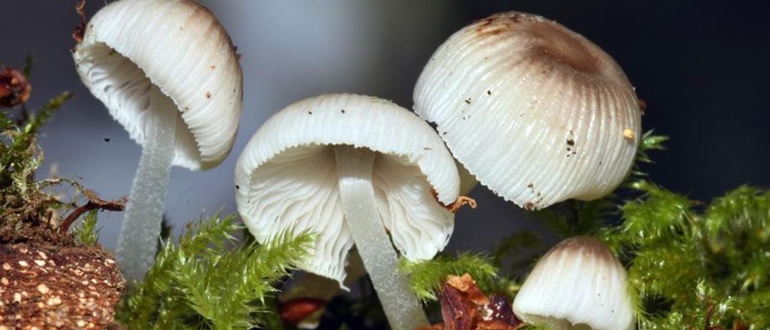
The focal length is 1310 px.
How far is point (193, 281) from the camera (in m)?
0.10
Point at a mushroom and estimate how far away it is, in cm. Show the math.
Position in the image: (532, 109)
Edge pixels: (432, 57), (632, 162)
Apparent span = sqrt((632 - 432)^2 + (162 - 57)^2) = 226 px
Real span ≈ 1.9 cm
Depth = focal length * real span / apparent span = 1310 * 1.9 / 226 = 11.0 cm
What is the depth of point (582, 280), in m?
0.10
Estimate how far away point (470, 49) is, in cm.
11.3
